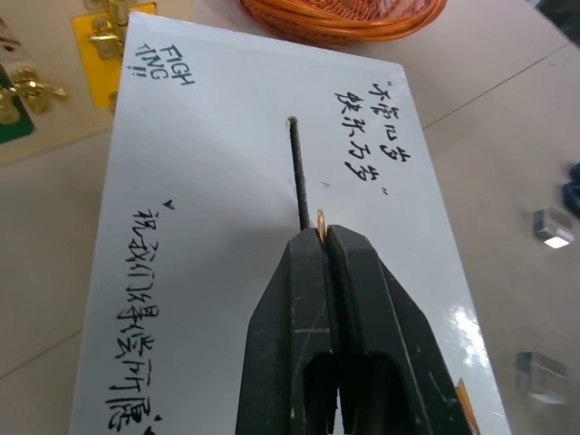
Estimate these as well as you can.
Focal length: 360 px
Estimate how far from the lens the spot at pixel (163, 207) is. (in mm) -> 112 millimetres, roughly.
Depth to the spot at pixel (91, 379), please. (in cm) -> The spot at pixel (91, 379) sits about 8.7 centimetres away.
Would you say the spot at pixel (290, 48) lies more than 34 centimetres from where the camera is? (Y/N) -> N
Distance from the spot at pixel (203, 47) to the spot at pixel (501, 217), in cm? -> Somewhere around 31.4 centimetres.
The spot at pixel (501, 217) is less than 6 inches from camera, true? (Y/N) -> N
